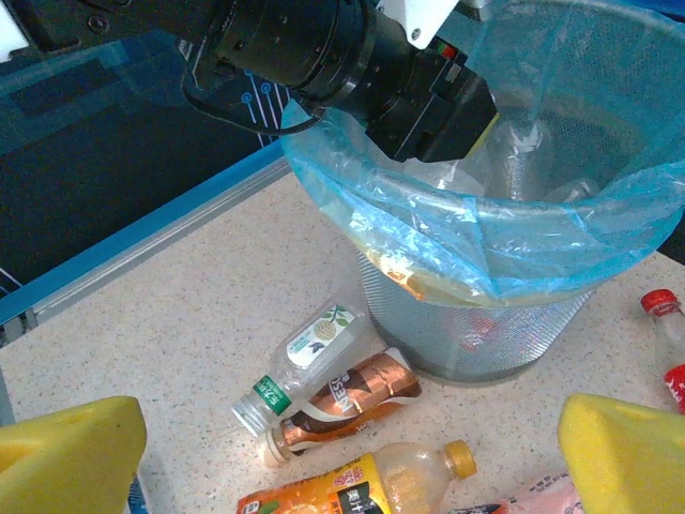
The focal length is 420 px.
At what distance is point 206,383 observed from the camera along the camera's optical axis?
0.469 m

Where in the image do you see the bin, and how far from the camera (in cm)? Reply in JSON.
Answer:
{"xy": [483, 321], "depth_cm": 31.8}

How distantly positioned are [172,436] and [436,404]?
0.277 m

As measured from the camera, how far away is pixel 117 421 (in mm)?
83

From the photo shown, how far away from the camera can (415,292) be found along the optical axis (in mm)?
269

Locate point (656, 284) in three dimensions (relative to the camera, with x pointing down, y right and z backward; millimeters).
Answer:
(27, 364, -483)

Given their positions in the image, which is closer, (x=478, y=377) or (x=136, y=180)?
(x=478, y=377)

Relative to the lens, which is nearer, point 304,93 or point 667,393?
point 304,93

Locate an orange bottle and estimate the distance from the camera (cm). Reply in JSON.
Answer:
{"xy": [365, 486], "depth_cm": 33.4}

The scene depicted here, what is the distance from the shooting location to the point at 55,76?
1.608 ft

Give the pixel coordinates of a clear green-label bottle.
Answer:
[310,358]

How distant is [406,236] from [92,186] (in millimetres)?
533

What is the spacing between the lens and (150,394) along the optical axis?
0.469 metres

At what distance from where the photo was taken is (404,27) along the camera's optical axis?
237 mm

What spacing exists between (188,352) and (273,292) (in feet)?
0.404

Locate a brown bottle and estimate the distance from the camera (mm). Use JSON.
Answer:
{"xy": [352, 398], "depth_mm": 384}

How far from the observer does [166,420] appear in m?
0.448

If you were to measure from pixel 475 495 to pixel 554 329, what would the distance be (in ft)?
0.544

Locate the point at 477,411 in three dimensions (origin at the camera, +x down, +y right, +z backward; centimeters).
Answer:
(15.1, 13.4, -41.9)

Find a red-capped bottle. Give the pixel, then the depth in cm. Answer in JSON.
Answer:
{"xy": [661, 306], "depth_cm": 42.4}

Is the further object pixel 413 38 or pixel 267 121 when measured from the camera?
pixel 267 121

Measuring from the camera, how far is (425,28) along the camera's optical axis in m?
0.231
